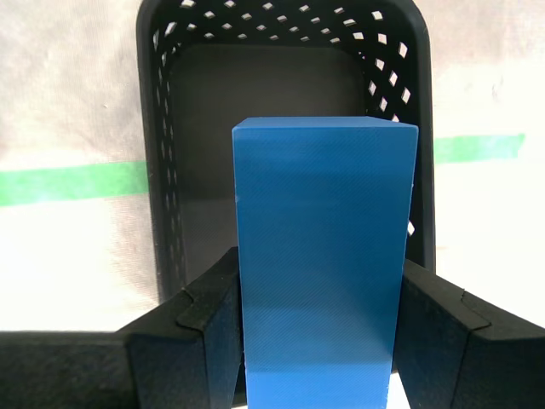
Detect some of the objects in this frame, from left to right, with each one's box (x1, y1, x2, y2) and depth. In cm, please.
1. green tape: [0, 162, 149, 206], 18.9 cm
2. black plastic basket: [137, 0, 434, 301], 19.3 cm
3. green tape: [434, 134, 525, 164], 24.2 cm

